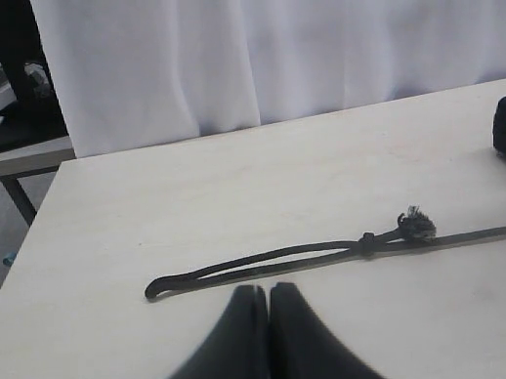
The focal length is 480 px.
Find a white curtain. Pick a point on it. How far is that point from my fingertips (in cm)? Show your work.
Where the fingertips would meet: pixel (270, 340), depth ≈ 12.0 cm
White curtain: pixel (247, 59), depth ≈ 62.5 cm
Ahead = object depth − fingertip depth = 62.5 − 12.0 = 50.5 cm
Right of the fingertips ≈ -2.3 cm
Down from the fingertips ≈ -23.1 cm
Total distance = √(ahead² + right² + down²) = √(50.5² + (-2.3)² + (-23.1)²) = 55.6 cm
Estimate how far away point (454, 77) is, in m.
0.700
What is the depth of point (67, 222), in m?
0.542
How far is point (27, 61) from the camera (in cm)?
83.0
